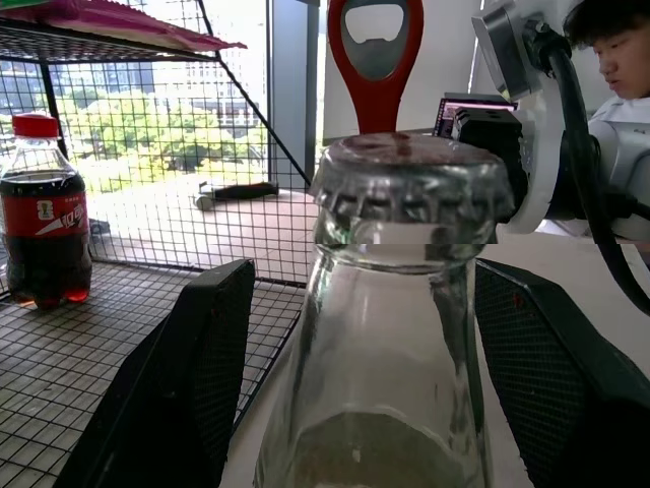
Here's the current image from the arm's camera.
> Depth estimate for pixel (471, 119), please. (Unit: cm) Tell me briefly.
The depth of pixel (471, 119) is 18.9 centimeters.
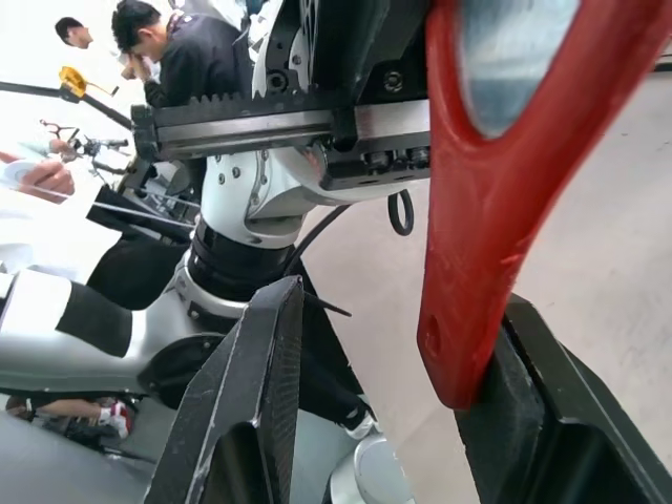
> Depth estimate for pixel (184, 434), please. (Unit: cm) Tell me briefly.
The depth of pixel (184, 434) is 6.1 centimeters.
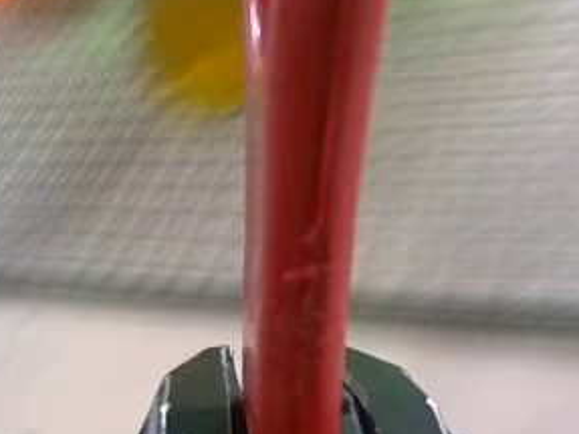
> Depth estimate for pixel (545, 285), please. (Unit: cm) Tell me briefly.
The depth of pixel (545, 285) is 21.4 centimeters.
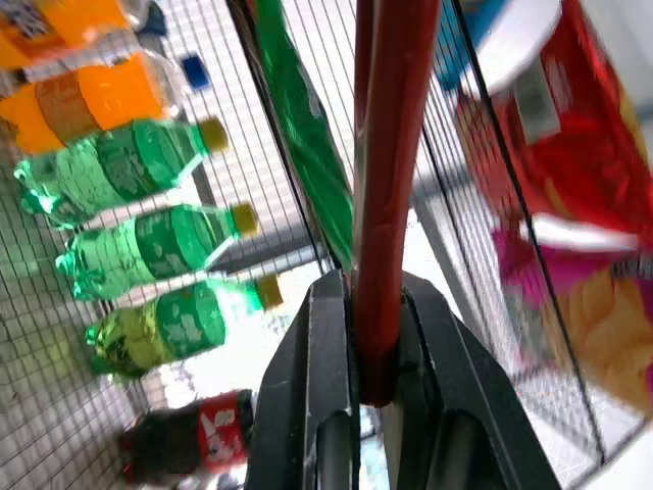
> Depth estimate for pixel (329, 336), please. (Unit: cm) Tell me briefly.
The depth of pixel (329, 336) is 7.0 centimeters.
